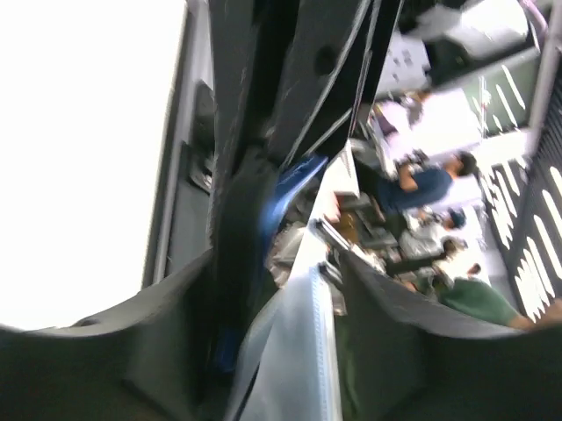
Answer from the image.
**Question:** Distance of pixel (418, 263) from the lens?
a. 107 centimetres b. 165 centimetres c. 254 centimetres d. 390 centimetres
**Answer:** a

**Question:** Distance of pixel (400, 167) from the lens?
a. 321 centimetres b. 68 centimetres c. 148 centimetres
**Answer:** a

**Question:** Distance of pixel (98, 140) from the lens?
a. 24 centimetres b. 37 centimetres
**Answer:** b

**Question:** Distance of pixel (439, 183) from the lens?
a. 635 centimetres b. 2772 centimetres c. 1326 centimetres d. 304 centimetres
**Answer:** d

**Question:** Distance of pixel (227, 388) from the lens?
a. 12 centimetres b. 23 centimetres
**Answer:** a

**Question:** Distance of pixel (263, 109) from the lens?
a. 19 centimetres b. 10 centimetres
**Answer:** b

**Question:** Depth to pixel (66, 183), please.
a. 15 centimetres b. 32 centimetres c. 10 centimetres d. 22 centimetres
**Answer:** b

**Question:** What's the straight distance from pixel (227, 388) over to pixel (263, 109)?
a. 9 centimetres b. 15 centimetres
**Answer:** a

